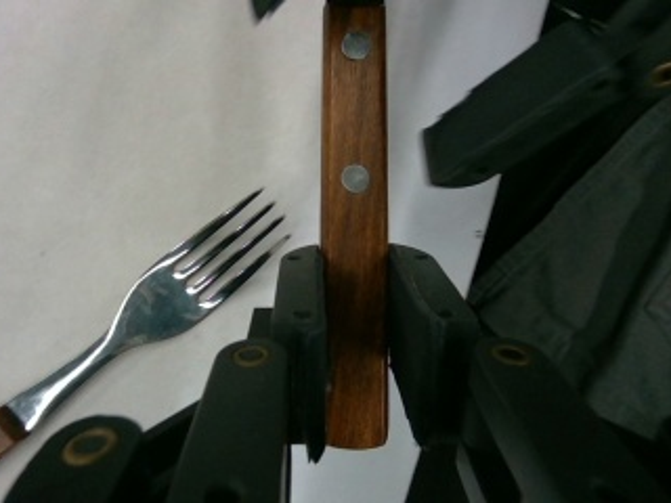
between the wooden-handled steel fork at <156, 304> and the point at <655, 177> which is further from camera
the point at <655, 177>
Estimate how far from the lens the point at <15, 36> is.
0.142 meters
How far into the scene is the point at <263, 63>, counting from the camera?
0.156 meters
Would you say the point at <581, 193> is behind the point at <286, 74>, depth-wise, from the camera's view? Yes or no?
yes
